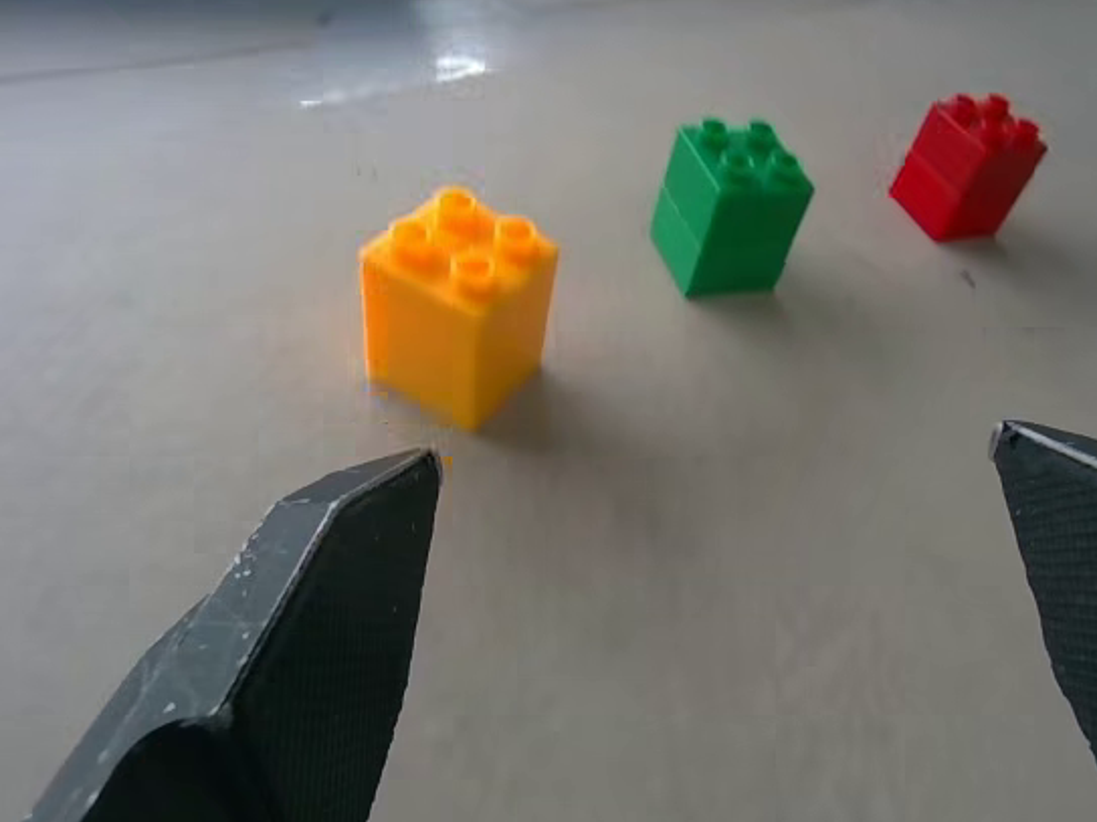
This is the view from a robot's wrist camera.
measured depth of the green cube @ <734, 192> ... 205 mm
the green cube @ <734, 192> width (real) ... 41 mm
